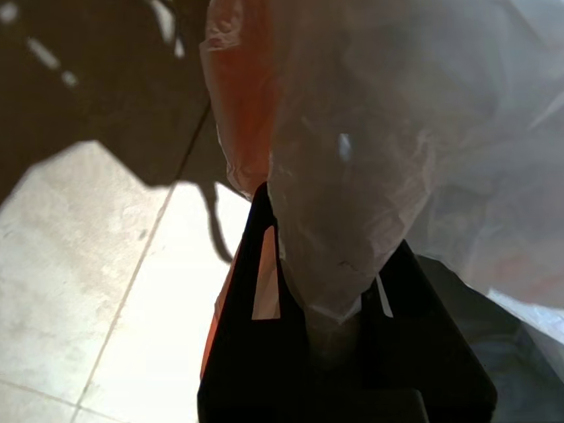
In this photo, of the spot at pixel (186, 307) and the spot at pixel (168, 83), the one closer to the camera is the spot at pixel (168, 83).
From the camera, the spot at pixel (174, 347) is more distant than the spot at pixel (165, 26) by 0.09 metres.
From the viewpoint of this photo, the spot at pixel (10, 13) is 0.31 metres away.
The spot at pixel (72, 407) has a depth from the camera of 0.42 metres.
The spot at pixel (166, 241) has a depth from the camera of 0.37 metres.
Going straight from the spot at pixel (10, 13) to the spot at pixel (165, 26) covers 0.11 metres.
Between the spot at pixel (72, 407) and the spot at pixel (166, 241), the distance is 0.20 metres.
